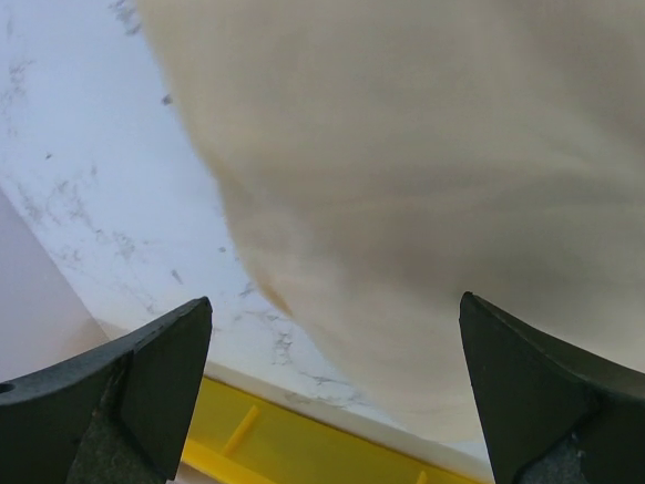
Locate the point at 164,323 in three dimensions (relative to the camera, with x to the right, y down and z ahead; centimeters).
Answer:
(-4.1, 2.2, 11.5)

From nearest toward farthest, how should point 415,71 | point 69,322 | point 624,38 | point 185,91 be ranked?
point 624,38
point 415,71
point 185,91
point 69,322

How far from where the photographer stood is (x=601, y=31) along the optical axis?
3.72 inches

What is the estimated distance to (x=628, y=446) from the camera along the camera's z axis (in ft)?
0.198

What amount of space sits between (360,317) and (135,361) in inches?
4.81

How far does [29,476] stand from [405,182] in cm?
12.1

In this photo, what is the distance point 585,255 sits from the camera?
127mm

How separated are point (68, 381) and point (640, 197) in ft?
0.451

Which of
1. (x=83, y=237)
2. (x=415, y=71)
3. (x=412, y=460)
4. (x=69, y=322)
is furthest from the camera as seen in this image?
(x=69, y=322)

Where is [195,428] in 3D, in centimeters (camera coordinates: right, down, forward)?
(-8.9, 13.0, 30.3)

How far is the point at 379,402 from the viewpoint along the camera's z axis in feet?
0.785

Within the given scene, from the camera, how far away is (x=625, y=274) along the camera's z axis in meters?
0.124

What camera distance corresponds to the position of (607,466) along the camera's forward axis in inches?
2.57

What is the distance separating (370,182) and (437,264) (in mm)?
39

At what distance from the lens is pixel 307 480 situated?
25.3 cm

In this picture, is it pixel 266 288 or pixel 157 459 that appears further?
pixel 266 288

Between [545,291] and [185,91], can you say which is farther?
[185,91]

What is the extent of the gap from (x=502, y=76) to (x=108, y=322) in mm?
397

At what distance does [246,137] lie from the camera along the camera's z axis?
171mm

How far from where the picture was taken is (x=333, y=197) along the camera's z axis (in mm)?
167

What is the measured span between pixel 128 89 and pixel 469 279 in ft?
0.535

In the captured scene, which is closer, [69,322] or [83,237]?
[83,237]

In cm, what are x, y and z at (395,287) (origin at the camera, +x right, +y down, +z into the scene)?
(3.0, 1.9, 17.8)
